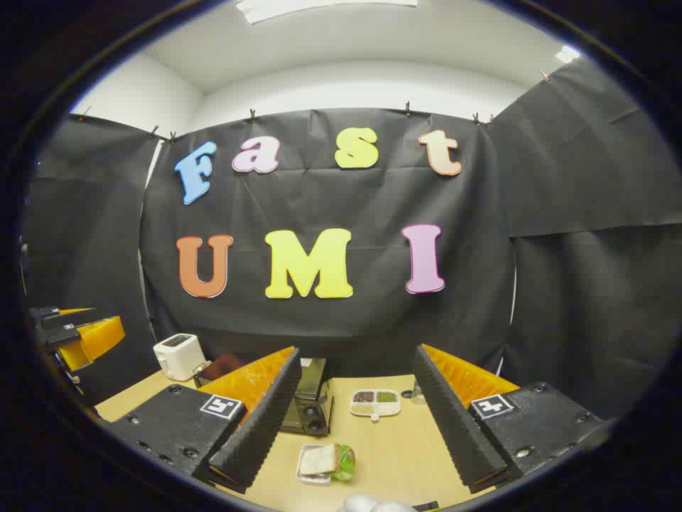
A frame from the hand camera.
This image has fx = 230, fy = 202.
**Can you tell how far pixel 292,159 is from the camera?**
roughly 92.5 centimetres

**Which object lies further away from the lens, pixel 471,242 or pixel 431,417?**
pixel 471,242

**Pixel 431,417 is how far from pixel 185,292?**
roughly 115.4 centimetres

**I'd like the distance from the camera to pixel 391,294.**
roughly 87.6 centimetres

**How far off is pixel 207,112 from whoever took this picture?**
roughly 84.6 centimetres

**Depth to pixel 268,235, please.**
roughly 91.0 centimetres

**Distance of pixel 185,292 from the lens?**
roughly 90.5 centimetres

